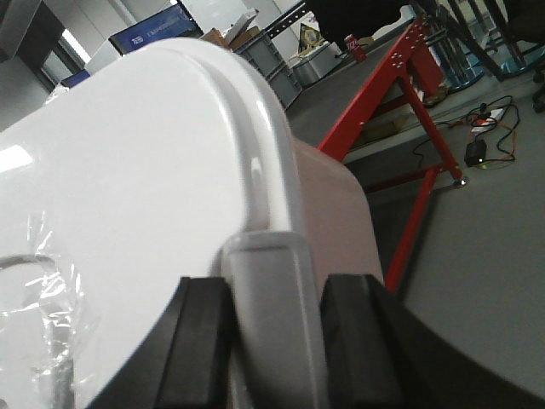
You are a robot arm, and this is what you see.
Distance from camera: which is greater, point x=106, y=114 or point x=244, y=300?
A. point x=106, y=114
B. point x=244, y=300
A.
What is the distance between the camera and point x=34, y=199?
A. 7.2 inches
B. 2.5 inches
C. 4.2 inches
A.
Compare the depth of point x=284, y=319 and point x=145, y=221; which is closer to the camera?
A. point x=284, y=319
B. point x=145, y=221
A.
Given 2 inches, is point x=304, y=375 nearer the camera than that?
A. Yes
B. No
B.
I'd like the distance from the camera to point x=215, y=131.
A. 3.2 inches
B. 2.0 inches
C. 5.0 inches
C.
